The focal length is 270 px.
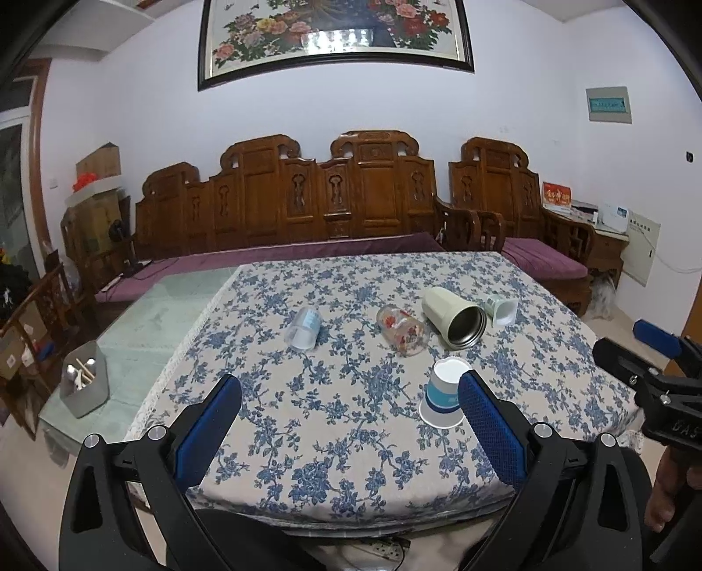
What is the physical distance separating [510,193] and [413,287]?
1.32 m

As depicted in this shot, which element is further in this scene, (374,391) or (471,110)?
(471,110)

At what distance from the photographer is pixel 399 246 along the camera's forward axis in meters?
1.35

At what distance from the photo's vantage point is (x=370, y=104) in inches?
51.11

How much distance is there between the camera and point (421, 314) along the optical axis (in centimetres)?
58.9

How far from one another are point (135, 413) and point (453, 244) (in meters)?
1.34

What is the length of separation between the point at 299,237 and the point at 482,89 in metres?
1.57

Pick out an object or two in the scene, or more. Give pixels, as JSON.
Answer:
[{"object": "grey bin", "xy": [83, 380]}]

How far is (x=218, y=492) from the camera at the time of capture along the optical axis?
0.24 meters

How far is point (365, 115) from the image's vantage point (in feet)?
4.37

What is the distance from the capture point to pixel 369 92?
4.132 ft

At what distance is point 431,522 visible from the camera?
249mm

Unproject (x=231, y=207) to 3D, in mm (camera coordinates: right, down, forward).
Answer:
(-736, -561, 1492)

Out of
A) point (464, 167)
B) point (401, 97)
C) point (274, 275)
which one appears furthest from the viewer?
point (464, 167)

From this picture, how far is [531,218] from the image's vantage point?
146.5 cm

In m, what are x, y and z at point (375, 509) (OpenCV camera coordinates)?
(0.029, 0.244, 0.242)

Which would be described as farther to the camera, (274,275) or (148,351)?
(274,275)

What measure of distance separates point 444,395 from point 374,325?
0.27 meters
